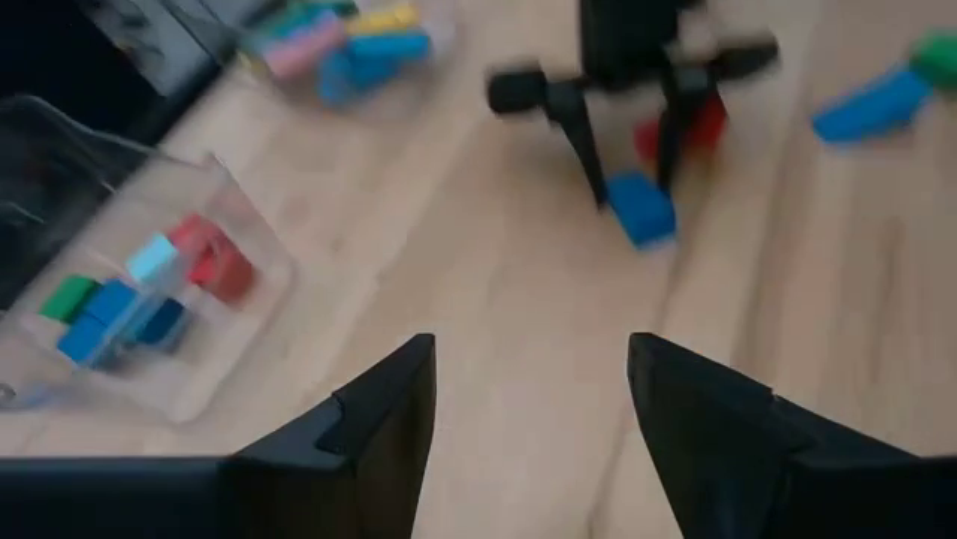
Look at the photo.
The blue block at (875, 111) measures 3.6 cm across.
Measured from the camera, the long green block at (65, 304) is 37.0 cm away.
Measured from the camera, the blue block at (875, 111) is 34.5 cm away.
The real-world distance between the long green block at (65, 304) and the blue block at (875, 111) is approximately 62.2 cm.
